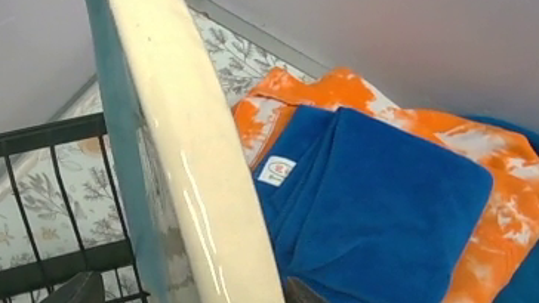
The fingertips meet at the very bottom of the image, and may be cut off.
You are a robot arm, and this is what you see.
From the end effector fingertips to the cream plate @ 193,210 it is 61 mm.
